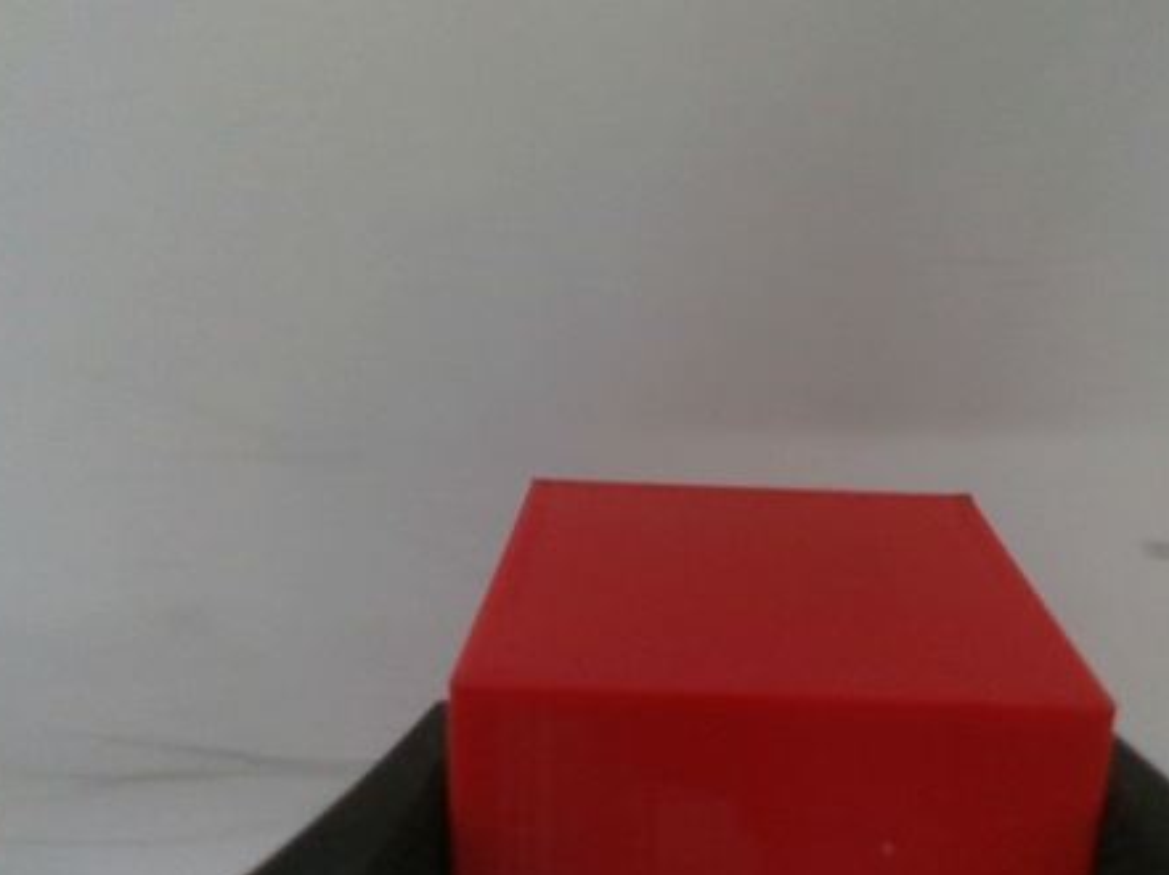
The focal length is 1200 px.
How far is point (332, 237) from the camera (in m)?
0.184
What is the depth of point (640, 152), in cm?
18.1
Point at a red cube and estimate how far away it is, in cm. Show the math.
Pixel: (780, 706)
Opposite edges: (449, 717), (1112, 717)
Size in pixels = 1112 - 449 = 663 px
True size: about 5.2 cm
Distance = focal length * true size / size in pixels = 1200 * 5.2 / 663 = 9.4 cm
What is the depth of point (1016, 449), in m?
0.190
